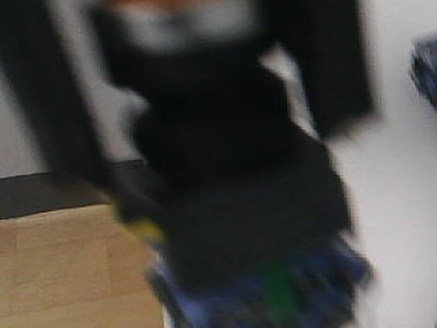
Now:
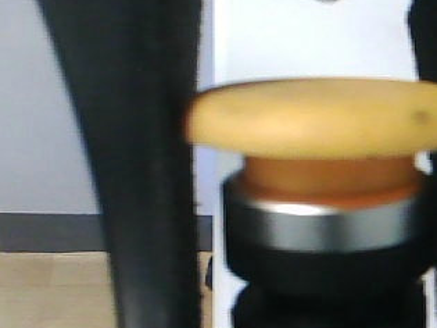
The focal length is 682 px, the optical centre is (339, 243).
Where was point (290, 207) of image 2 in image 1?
moved
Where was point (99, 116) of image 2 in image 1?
moved
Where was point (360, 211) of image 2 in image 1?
moved
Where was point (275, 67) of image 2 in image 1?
out of view
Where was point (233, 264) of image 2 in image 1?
moved
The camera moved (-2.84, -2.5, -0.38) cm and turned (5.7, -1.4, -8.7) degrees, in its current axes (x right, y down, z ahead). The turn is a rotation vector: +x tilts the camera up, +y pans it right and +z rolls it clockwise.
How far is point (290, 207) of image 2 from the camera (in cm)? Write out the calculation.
Match in image 1: it moved, so can't triangulate
Estimated depth ~ 8.2 cm
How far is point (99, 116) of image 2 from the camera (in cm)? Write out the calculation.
Match in image 1: it moved, so can't triangulate
Estimated depth ~ 7.9 cm
